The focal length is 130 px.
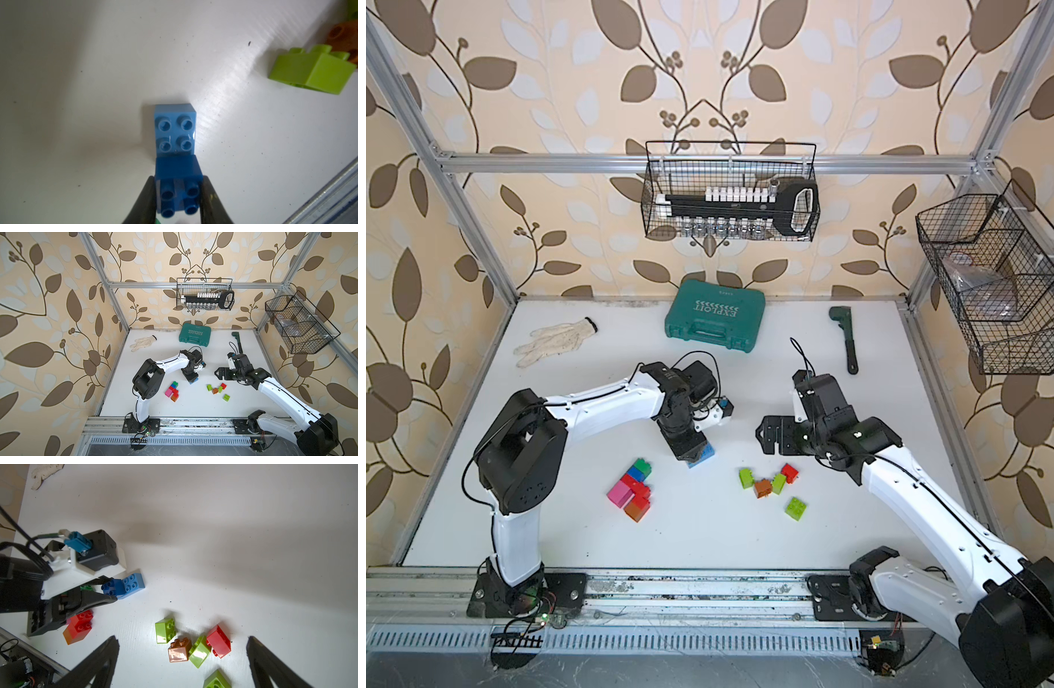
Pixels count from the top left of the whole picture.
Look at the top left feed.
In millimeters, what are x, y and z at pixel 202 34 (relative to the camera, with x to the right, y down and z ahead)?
(17, -52, 91)

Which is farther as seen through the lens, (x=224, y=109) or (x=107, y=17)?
(x=224, y=109)

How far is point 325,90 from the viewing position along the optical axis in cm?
8.5

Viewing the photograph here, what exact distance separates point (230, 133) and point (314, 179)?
5.83 inches

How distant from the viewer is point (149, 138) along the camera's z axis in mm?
115

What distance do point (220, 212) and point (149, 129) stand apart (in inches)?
2.98

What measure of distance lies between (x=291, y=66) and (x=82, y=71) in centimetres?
15.3

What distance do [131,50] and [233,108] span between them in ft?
0.315

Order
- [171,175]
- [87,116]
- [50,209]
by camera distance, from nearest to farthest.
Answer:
[171,175] → [87,116] → [50,209]

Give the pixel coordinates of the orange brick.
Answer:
(337,34)

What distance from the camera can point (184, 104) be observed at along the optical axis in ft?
0.346

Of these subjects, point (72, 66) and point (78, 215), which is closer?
point (72, 66)

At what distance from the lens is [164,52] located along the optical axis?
0.092 metres

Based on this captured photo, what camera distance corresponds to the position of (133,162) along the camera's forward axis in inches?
4.79

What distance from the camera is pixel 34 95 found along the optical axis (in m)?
0.092

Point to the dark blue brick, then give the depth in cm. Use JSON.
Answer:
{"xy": [179, 170], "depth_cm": 8.5}

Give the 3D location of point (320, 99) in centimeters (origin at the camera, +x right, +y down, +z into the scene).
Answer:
(13.9, -1.1, 12.2)

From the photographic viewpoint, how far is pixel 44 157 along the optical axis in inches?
4.29

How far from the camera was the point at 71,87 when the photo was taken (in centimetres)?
9.3
